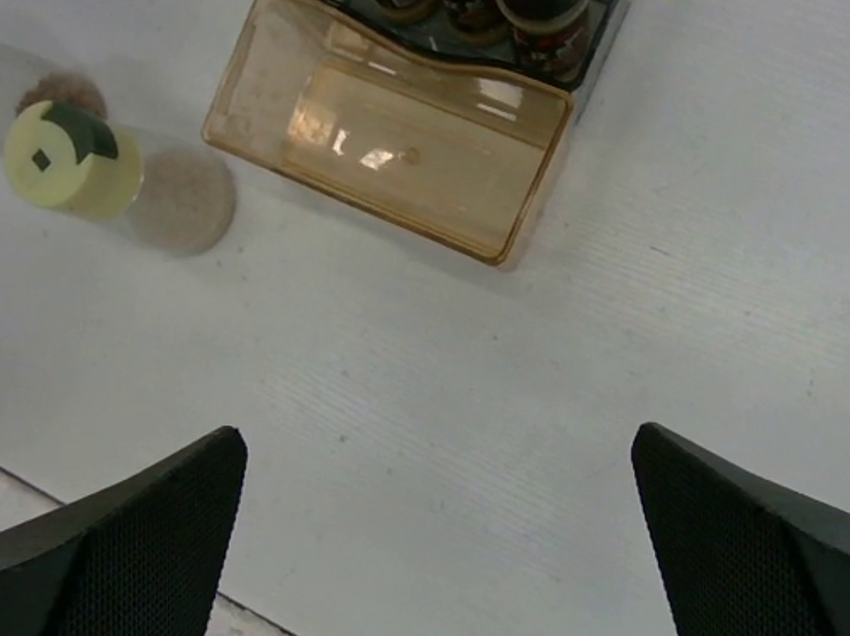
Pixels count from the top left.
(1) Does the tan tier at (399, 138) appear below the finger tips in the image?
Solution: no
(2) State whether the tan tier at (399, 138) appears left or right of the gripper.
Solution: left
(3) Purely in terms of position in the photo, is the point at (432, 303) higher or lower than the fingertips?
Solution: higher
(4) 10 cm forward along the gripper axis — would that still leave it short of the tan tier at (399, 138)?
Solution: yes
